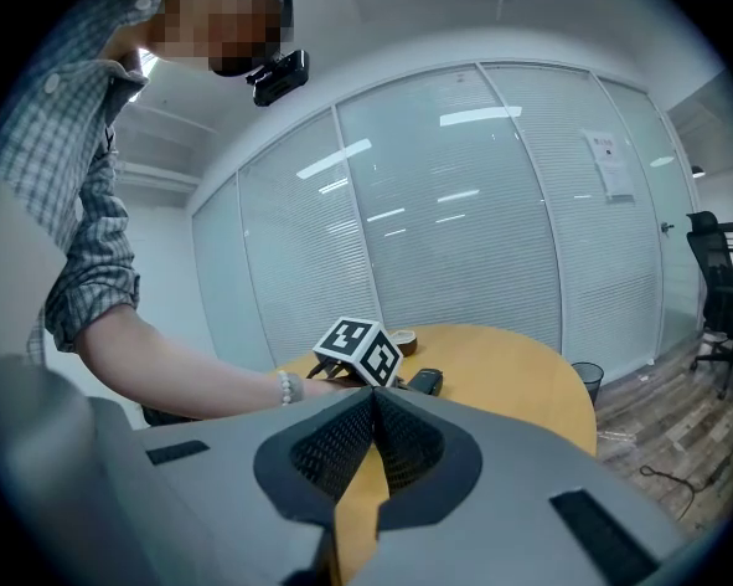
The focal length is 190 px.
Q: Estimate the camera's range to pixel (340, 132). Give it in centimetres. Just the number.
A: 103.9
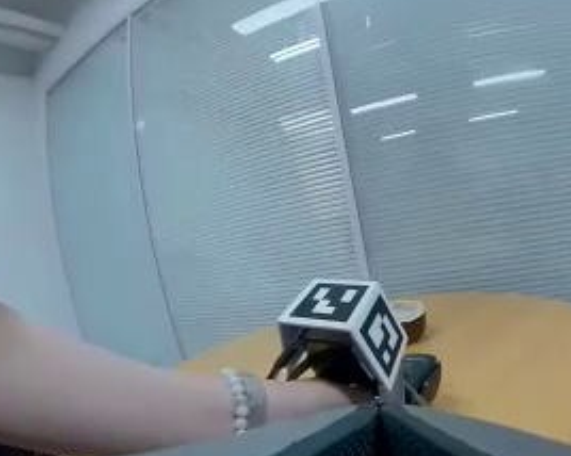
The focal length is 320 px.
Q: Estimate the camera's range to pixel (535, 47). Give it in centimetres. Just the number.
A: 72.6
